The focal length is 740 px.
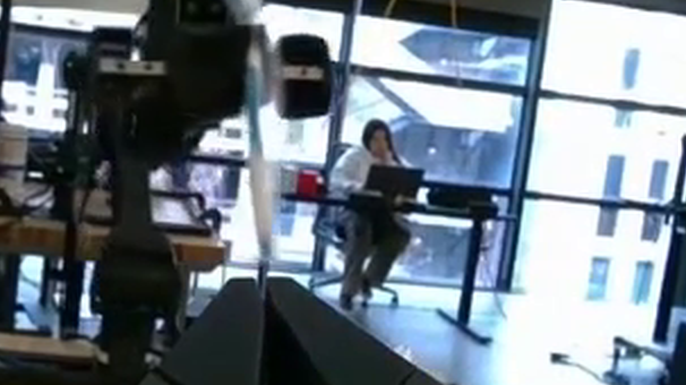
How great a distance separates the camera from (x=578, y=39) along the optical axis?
4948 mm

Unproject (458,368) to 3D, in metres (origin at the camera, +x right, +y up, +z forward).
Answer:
(0.536, -0.848, 3.729)

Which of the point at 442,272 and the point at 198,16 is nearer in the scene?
the point at 198,16

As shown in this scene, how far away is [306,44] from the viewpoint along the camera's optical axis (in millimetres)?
554

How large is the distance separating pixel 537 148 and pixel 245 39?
4649 mm

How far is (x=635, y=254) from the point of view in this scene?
5.032 m

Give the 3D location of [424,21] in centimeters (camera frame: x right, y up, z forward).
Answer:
(47.3, 104.5, 467.4)

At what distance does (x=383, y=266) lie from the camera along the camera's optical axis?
14.471 ft

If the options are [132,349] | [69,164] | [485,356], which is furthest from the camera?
[485,356]

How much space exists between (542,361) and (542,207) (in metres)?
1.179

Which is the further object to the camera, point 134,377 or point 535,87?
point 535,87

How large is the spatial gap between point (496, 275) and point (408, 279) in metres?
0.621

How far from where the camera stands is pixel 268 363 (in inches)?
3.60

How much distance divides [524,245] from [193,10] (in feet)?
15.304

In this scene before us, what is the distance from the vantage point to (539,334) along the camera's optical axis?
4.525 metres

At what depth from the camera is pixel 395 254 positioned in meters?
4.400

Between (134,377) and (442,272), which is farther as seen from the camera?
(442,272)

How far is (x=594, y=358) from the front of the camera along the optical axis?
415.3 centimetres

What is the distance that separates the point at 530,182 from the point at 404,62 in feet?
3.658

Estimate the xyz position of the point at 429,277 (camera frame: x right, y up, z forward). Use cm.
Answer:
(50.4, -52.4, 473.7)

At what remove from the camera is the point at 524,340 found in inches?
176.87

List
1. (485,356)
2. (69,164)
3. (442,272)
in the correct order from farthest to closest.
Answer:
(442,272), (485,356), (69,164)

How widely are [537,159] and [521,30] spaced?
0.813 metres
